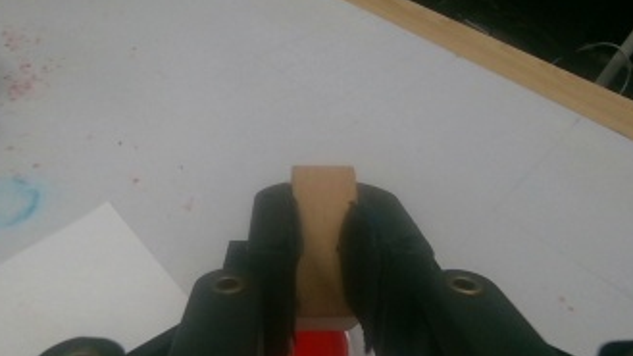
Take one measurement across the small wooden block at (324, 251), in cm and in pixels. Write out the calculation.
Actual span ~ 3.8 cm
Edge pixels: (324, 166), (324, 328)
Span in the image = 328 - 166 = 162 px
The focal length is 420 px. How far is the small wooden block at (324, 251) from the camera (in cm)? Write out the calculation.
Distance from the camera = focal length * actual span / span in the image = 420 * 3.8 / 162 = 9.9 cm
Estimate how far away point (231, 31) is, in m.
0.409
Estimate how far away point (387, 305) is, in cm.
7.9
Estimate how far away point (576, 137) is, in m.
0.329
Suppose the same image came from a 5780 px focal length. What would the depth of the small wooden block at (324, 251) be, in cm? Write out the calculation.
Distance from the camera = focal length * actual span / span in the image = 5780 * 3.8 / 162 = 135.6 cm
